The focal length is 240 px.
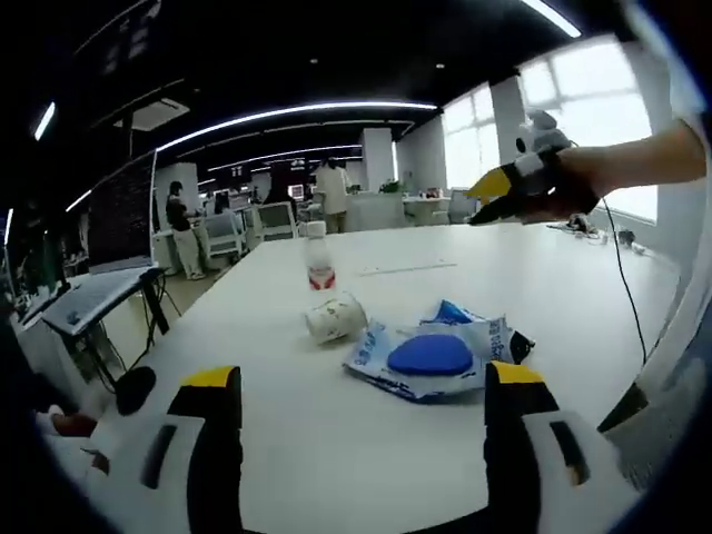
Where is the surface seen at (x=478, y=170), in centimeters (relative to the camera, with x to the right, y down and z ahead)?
(196.6, -159.0, 341.0)

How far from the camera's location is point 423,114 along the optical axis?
4.592m

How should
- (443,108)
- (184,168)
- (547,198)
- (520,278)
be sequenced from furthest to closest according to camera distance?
(184,168) > (443,108) > (520,278) > (547,198)

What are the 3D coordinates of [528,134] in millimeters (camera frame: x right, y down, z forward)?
(215, -169, 212)

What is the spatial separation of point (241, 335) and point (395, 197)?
5.524 feet

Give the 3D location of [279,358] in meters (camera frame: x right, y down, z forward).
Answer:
(-0.126, 0.143, 0.320)

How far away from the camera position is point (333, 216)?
2900 mm

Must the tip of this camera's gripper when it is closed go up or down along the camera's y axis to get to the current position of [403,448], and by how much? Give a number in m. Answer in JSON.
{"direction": "down", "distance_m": 0.131}

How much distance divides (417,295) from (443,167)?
15.879 ft

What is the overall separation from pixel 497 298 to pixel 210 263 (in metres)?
3.622

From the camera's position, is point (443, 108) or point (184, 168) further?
point (184, 168)

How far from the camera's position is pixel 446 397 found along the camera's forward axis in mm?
232

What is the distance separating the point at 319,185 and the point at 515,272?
265.0cm

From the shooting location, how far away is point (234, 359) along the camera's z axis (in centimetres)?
31.2

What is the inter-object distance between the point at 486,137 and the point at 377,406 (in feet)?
13.116

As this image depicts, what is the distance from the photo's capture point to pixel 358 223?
6.148 feet

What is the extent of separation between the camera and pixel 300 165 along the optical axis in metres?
3.388

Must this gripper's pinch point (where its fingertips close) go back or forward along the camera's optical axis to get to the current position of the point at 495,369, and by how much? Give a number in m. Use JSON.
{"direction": "back", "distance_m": 0.033}

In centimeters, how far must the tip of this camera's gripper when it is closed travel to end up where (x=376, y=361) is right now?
19.1

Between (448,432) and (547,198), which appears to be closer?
(448,432)

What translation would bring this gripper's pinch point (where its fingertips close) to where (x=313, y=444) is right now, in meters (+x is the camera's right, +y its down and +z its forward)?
(-0.049, 0.133, 0.059)

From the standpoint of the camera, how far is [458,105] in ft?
11.050

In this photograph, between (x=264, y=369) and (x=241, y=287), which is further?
(x=241, y=287)

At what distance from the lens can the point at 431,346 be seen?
29.5 cm

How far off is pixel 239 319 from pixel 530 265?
31.58 inches

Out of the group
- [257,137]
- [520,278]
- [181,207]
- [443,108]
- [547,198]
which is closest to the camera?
[547,198]

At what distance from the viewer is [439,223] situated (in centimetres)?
323.6
